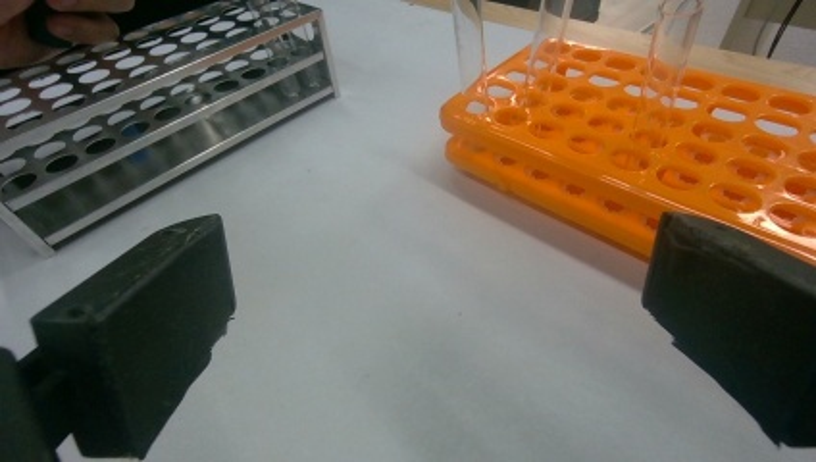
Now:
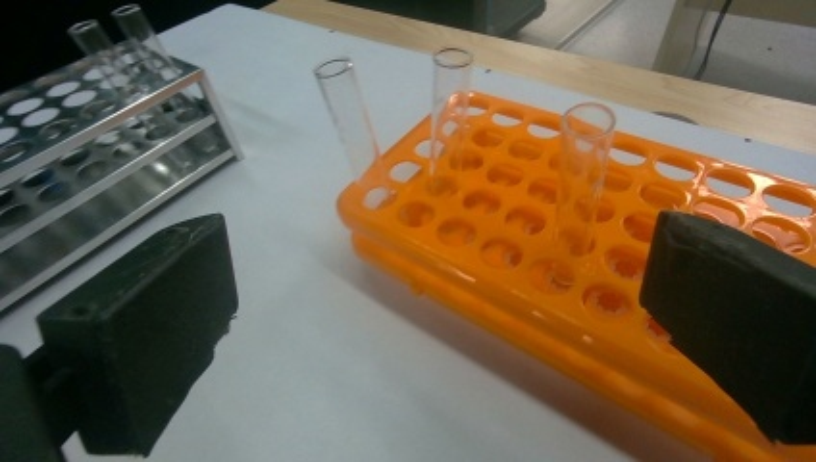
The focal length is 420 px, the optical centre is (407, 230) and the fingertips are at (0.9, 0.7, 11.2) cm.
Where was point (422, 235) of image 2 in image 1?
[515, 131]
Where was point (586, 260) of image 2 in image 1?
[659, 151]
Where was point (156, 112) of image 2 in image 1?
[278, 45]
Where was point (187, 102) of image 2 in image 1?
[303, 42]
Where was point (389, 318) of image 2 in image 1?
[475, 212]
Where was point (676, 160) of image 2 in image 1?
[741, 91]
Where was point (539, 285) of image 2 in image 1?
[619, 166]
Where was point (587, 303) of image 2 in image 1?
[663, 178]
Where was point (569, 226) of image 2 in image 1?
[644, 128]
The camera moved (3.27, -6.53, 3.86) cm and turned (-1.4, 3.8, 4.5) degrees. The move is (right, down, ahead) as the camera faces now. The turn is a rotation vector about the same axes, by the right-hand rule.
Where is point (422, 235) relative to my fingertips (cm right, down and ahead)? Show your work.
Match in image 1: (515, 131)
Lens distortion: small
Corrected for the turn = (515, 131) rotated by (1.4, -3.8, -4.5) degrees = (478, 115)
Shift in y = 115 - 235 = -120 px
Pixels from centre = 115 - 230 = -115 px
Depth = (focal length * move down - pixels from centre * move ahead) / shift = (420 * (-6.53) - (-115) * 3.86) / (-120) = (-2742.6 - (-443.9)) / (-120) = -2298.7 / (-120) = 19.2 cm
Right of the camera = (x - centre x) * depth / focal length = (422 - 407) * 19.2 / 420 = 0.7 cm
Down from the camera = (y - centre y) * depth / focal length = (235 - 230) * 19.2 / 420 = 0.2 cm
From the fingertips = (right, down, depth) - fingertips = (0.7, 0.2, 19.2) - (0.9, 0.7, 11.2) = (-0.2, -0.5, 8.0) cm
Is that point where the fingertips would close? no
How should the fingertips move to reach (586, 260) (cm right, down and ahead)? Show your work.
Match in image 1: (659, 151)
Lens distortion: small
Corrected for the turn = (659, 151) rotated by (1.4, -3.8, -4.5) degrees = (617, 125)
Shift in y = 125 - 260 = -135 px
Pixels from centre = 125 - 230 = -105 px
Depth = (focal length * move down - pixels from centre * move ahead) / shift = (420 * (-6.53) - (-105) * 3.86) / (-135) = (-2742.6 - (-405.3)) / (-135) = -2337.3 / (-135) = 17.3 cm
Right of the camera = (x - centre x) * depth / focal length = (586 - 407) * 17.3 / 420 = 7.4 cm
Down from the camera = (y - centre y) * depth / focal length = (260 - 230) * 17.3 / 420 = 1.2 cm
From the fingertips = (right, down, depth) - fingertips = (7.4, 1.2, 17.3) - (0.9, 0.7, 11.2) = (6.5, 0.5, 6.1) cm
Is that point where the fingertips would close? no
